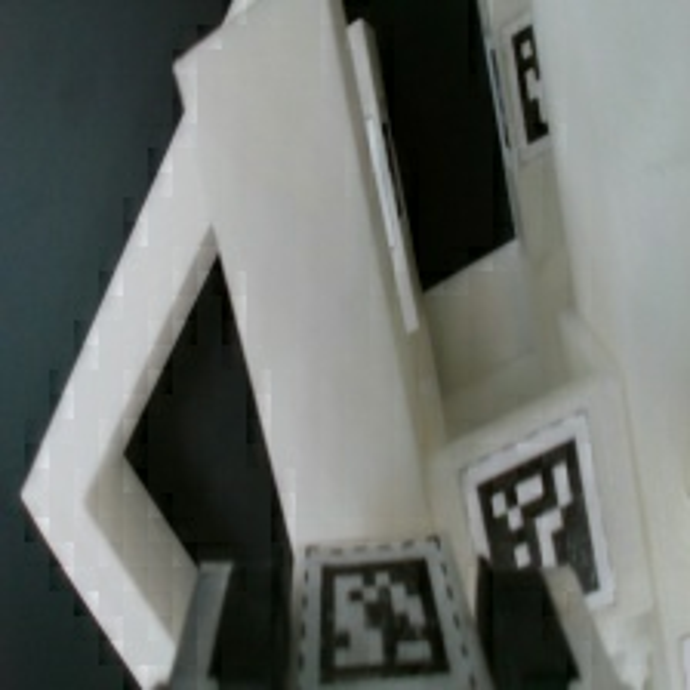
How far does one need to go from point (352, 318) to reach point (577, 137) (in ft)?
0.17

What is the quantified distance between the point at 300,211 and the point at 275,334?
0.02 metres

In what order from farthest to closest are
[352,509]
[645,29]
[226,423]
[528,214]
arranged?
[226,423]
[528,214]
[352,509]
[645,29]

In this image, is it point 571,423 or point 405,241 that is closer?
point 571,423

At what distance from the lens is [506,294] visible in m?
0.20

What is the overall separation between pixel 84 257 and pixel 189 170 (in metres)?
0.07

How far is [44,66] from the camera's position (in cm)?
20.8

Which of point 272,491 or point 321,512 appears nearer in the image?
point 321,512

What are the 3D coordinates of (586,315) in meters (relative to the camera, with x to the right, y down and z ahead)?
(0.056, -0.003, 0.116)

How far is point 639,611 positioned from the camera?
4.09 inches

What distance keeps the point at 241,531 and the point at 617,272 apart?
0.578 ft

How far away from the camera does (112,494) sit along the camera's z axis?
0.21 m

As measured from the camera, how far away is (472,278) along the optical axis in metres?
0.20

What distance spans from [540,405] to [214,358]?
0.15 metres

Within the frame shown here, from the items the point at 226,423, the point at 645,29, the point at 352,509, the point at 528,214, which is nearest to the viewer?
the point at 645,29

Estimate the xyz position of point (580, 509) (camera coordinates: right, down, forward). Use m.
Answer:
(0.049, 0.020, 0.103)

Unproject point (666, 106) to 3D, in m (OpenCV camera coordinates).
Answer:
(0.058, -0.024, 0.089)

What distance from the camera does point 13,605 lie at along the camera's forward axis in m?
0.25

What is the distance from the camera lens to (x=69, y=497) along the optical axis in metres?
0.20

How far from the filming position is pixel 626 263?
94 millimetres

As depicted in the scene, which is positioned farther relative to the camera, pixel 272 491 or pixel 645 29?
pixel 272 491

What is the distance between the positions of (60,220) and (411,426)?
7.30 inches

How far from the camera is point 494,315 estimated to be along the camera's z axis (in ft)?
0.65
